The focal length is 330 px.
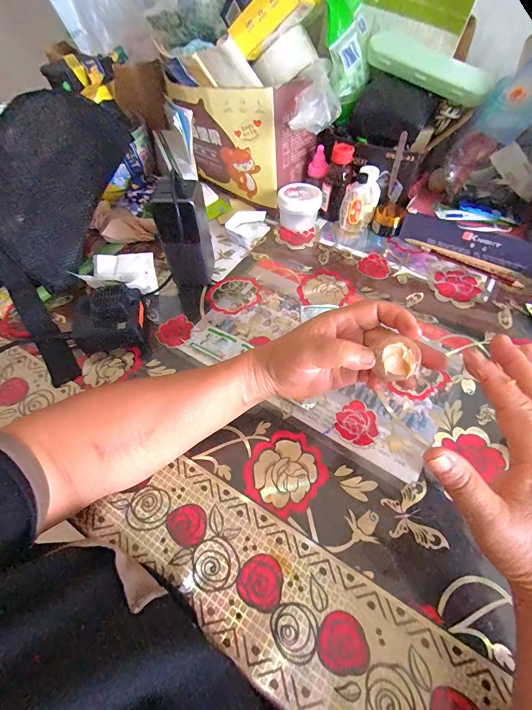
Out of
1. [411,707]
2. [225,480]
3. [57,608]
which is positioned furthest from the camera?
[225,480]

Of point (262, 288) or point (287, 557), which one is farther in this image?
point (262, 288)

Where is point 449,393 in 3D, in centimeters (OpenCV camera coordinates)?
(19.9, 4.1, 36.5)

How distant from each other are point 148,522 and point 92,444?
9.2 cm

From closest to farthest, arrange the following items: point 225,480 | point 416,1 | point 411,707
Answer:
point 411,707, point 225,480, point 416,1

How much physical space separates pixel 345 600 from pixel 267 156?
0.542 m

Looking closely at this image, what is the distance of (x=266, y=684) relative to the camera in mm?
234

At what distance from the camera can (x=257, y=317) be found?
1.425ft

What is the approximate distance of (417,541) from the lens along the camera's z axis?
11.21 inches

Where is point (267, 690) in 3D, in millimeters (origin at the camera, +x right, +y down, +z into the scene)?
(1, 233, 233)

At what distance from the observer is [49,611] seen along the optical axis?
0.648 ft

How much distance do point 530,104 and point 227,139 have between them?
383 millimetres

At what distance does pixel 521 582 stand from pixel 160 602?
0.227m

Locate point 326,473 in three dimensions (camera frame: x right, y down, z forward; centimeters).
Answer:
(5.7, 11.3, 31.8)

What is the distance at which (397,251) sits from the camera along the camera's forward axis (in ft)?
1.665

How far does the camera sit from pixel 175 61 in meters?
0.429

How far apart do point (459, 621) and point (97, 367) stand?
0.419m

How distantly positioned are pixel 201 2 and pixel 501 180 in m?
0.441

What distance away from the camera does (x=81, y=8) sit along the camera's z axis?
52.1 centimetres

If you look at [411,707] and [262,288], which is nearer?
[411,707]

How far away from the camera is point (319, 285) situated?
0.465 meters

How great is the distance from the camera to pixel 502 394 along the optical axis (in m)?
0.208

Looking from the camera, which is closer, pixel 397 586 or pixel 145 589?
pixel 145 589
